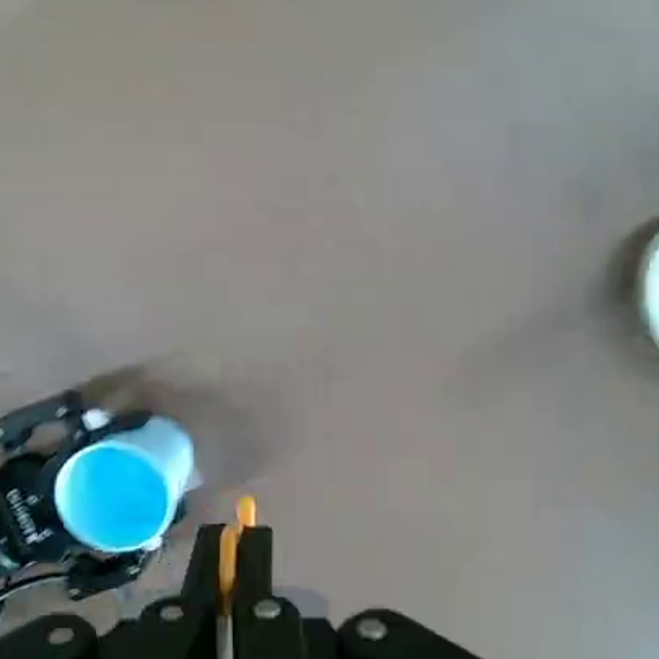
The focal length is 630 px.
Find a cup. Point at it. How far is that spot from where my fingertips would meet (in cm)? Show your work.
Where the fingertips would meet: at (239, 552), depth ≈ 15.6 cm
Cup: at (121, 487), depth ≈ 40.7 cm
Forward = object depth - fingertip depth = 40.7 - 15.6 = 25.1 cm
Right of the fingertips ≈ -9.0 cm
Down from the fingertips ≈ 4.6 cm
Straight-line distance = √(forward² + right² + down²) = √(25.1² + (-9.0)² + 4.6²) = 27.1 cm
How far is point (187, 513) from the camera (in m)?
0.49
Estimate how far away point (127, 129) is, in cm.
44.7
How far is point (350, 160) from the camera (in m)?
0.43
